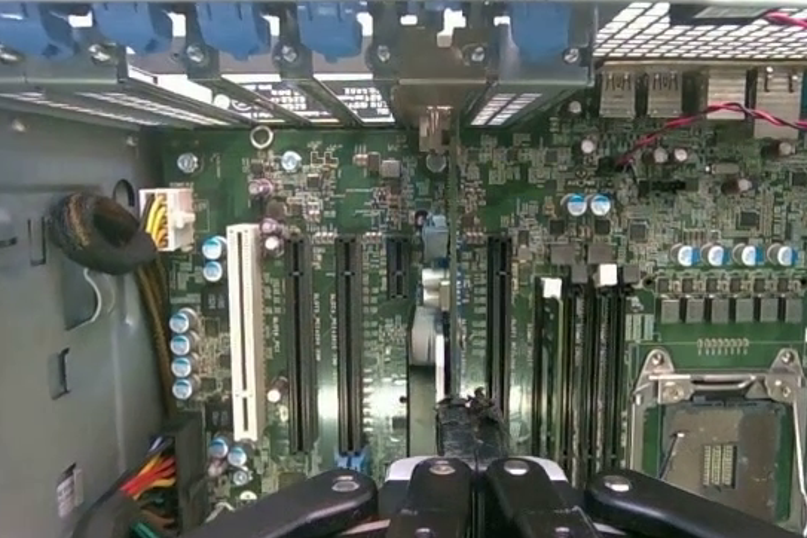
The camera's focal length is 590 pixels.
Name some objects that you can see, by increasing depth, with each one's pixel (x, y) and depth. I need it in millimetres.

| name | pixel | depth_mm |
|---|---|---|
| blue plastic latch | [240, 30] | 114 |
| blue plastic latch | [144, 28] | 114 |
| blue plastic latch | [332, 30] | 114 |
| blue plastic latch | [540, 30] | 115 |
| white expansion slot | [242, 241] | 225 |
| cylindrical capacitor | [601, 204] | 230 |
| cylindrical capacitor | [214, 247] | 231 |
| cylindrical capacitor | [211, 271] | 232 |
| cylindrical capacitor | [715, 254] | 233 |
| cylindrical capacitor | [180, 345] | 233 |
| cylindrical capacitor | [185, 320] | 233 |
| cylindrical capacitor | [780, 254] | 233 |
| cylindrical capacitor | [575, 204] | 234 |
| cylindrical capacitor | [183, 388] | 234 |
| cylindrical capacitor | [745, 254] | 234 |
| cylindrical capacitor | [682, 254] | 236 |
| black memory slot | [348, 248] | 236 |
| black memory slot | [500, 248] | 237 |
| black memory slot | [299, 321] | 238 |

